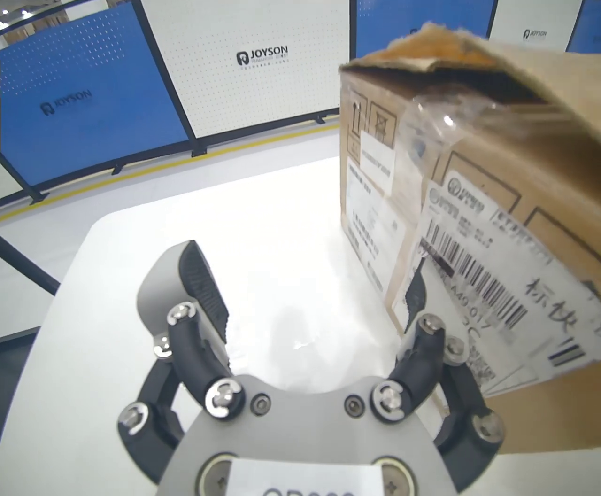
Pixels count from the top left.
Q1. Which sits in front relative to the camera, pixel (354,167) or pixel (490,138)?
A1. pixel (490,138)

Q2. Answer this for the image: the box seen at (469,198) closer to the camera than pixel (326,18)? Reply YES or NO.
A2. YES

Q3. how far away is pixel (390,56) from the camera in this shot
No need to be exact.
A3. 112 millimetres

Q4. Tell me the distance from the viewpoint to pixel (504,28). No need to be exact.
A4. 1862 millimetres

